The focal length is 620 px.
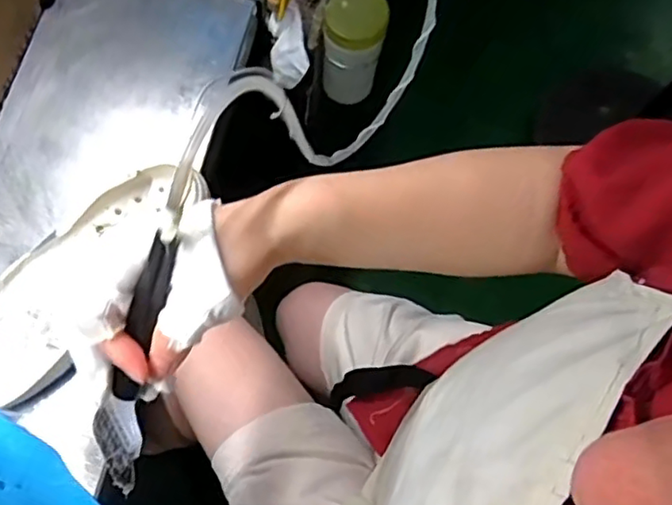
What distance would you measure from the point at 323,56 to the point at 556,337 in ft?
1.921

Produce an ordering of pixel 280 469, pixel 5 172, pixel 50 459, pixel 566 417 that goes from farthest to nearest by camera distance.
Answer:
pixel 5 172 > pixel 280 469 > pixel 50 459 > pixel 566 417

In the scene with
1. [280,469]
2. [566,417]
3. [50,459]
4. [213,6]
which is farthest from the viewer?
[213,6]

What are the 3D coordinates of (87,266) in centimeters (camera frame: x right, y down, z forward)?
(-22.7, 1.3, 55.7)

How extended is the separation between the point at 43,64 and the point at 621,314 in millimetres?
608

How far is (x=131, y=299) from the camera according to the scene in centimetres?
29.6

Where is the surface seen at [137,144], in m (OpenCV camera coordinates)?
(-0.201, -0.108, 0.631)

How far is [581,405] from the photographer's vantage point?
25.7 centimetres

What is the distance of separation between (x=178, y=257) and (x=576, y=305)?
19.8 cm

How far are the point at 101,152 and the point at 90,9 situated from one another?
175 millimetres

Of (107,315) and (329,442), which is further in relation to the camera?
(329,442)

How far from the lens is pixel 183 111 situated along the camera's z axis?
652 millimetres

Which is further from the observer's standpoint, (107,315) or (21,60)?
(21,60)

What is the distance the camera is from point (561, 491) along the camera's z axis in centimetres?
24.0

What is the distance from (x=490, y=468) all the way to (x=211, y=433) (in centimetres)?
31.7

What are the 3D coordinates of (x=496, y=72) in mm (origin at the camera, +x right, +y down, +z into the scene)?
(395, -442, 1654)

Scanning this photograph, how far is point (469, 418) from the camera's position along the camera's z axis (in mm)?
298

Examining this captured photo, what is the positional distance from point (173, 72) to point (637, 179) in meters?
0.493

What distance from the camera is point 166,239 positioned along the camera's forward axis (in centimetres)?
28.1

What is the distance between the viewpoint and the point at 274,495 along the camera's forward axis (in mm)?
480

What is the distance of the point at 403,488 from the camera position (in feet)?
1.059

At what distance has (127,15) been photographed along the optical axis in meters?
0.683
